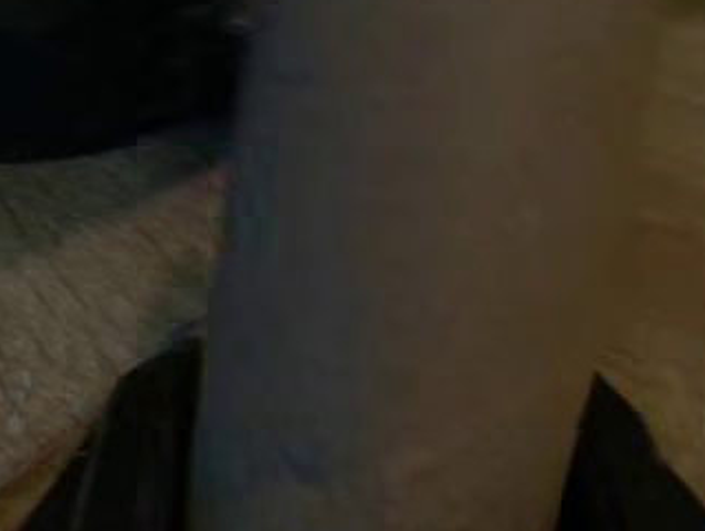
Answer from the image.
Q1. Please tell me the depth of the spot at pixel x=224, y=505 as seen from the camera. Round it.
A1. ~0.07 metres

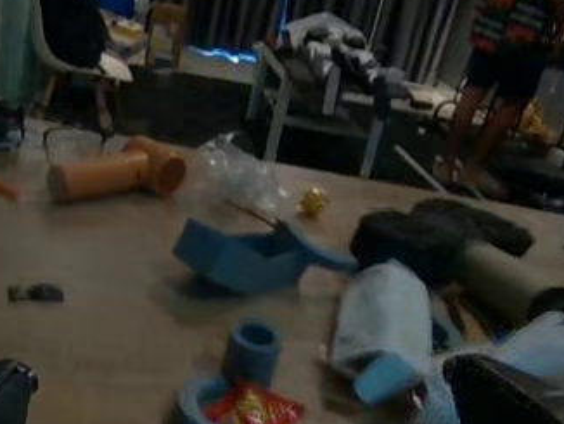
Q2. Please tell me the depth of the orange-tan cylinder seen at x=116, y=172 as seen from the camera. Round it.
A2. ~0.61 metres

